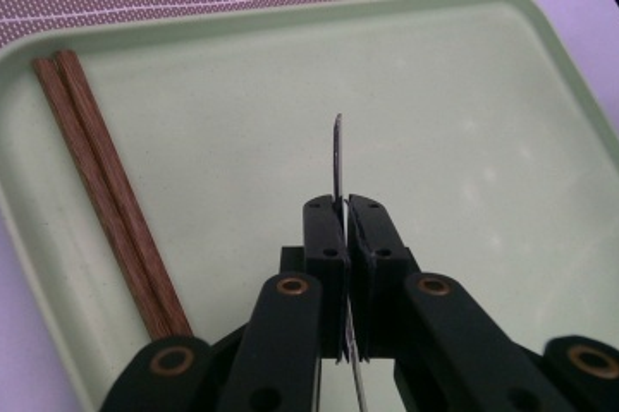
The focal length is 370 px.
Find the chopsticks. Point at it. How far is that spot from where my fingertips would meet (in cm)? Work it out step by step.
Where the fingertips would meet: pixel (335, 230), depth: about 11.4 cm
Chopsticks: pixel (105, 193), depth: about 13.0 cm
Ahead = object depth - fingertip depth = 13.0 - 11.4 = 1.6 cm
Right of the fingertips: about -7.9 cm
Down from the fingertips: about -1.2 cm
Straight-line distance = sqrt(ahead^2 + right^2 + down^2) = sqrt(1.6^2 + (-7.9)^2 + (-1.2)^2) = 8.1 cm
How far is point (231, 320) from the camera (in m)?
0.141
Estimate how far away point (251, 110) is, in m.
0.170
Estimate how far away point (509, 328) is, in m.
0.200
